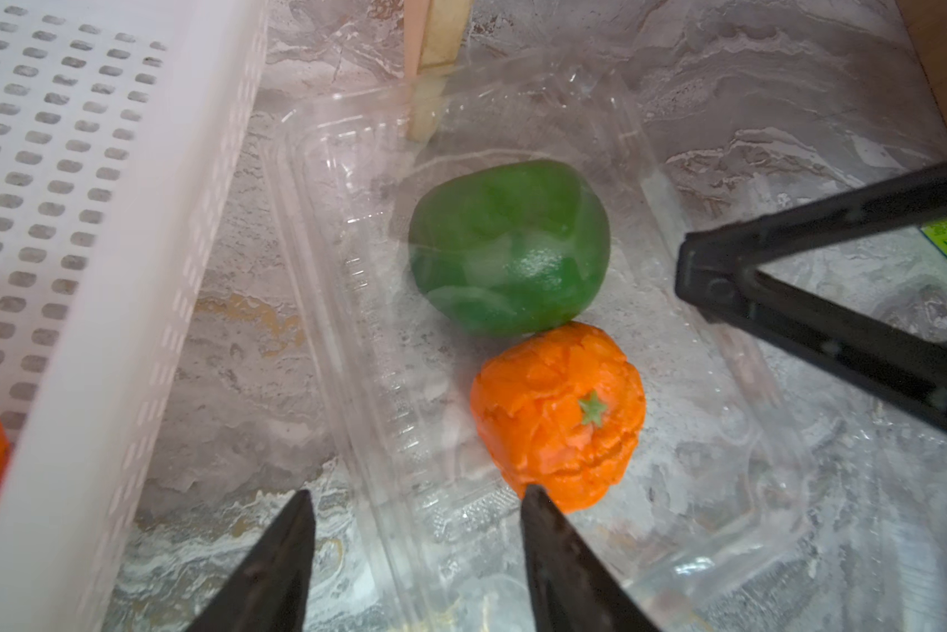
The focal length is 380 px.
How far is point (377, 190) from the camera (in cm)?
18.7
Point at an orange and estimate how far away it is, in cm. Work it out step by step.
Pixel: (560, 416)
Edge pixels: (492, 459), (641, 379)
Apparent size = √((641 − 492)² + (459 − 379)²) = 169 px
Actual size ≈ 5.7 cm
Distance from the camera = focal length × actual size / apparent size = 380 × 5.7 / 169 = 12.8 cm
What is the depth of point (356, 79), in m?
0.200
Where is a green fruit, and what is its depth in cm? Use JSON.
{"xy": [510, 247], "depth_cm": 11.8}
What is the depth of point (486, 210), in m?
0.122
